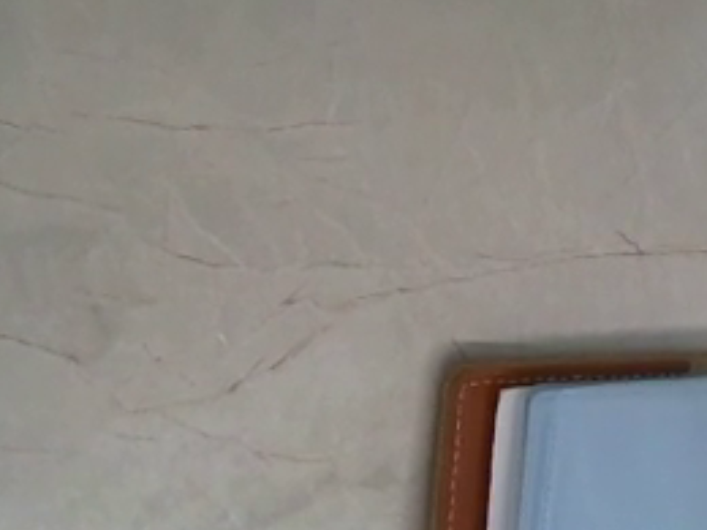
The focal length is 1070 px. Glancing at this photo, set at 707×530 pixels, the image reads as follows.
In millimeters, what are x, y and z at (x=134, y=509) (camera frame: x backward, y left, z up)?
(-192, 39, -43)

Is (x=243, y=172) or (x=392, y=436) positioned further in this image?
(x=392, y=436)

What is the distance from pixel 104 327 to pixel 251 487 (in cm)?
4.2

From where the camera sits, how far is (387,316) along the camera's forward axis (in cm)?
20.3

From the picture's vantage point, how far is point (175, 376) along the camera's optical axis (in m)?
0.19

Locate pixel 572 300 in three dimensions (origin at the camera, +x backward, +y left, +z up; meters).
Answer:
(-0.218, -0.044, -0.007)

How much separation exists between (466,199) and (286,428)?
5.5 centimetres

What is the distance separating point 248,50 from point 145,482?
78 mm

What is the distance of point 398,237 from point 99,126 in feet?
0.19

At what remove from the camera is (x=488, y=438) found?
208mm

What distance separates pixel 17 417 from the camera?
18.1 cm

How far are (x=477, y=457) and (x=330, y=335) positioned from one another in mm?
38

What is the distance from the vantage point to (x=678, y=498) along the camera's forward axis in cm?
22.3

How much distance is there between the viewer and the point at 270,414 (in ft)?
0.65

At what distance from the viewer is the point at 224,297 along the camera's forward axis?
19.0cm

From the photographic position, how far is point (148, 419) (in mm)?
189

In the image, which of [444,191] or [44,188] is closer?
[44,188]

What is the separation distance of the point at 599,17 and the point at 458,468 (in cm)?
9.2

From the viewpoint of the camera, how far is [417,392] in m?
0.21

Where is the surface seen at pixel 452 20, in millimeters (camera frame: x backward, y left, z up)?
(-196, -18, 45)
